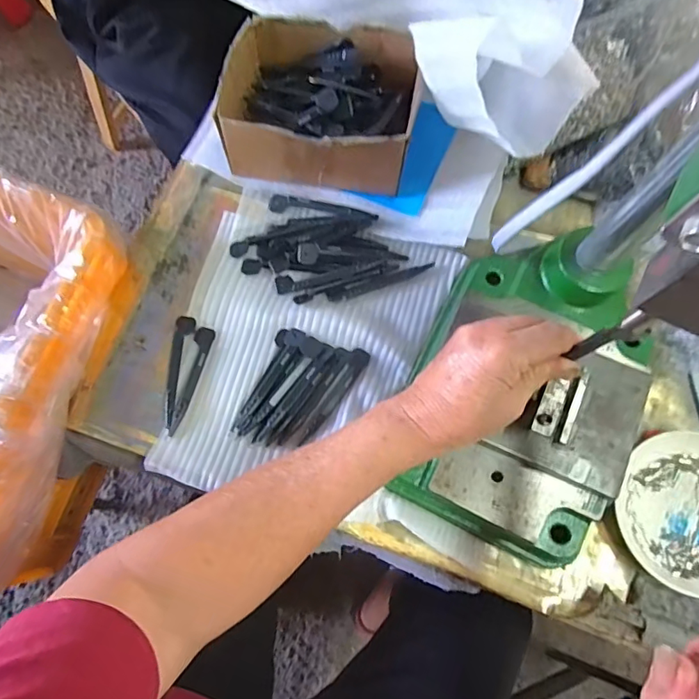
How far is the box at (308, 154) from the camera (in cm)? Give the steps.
Edge pixels: (215, 99), (422, 99)
Real size ≈ 18.7 cm
Size in the image = 422 − 215 = 207 px
Focal length ≈ 510 px
Distance = focal length × real size ÷ size in the image = 510 × 18.7 ÷ 207 = 46.1 cm
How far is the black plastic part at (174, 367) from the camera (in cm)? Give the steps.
Edge pixels: (189, 316), (165, 425)
Real size ≈ 9.5 cm
Size in the image = √((189 − 165)² + (425 − 316)²) = 112 px
Distance = focal length × real size ÷ size in the image = 510 × 9.5 ÷ 112 = 43.3 cm
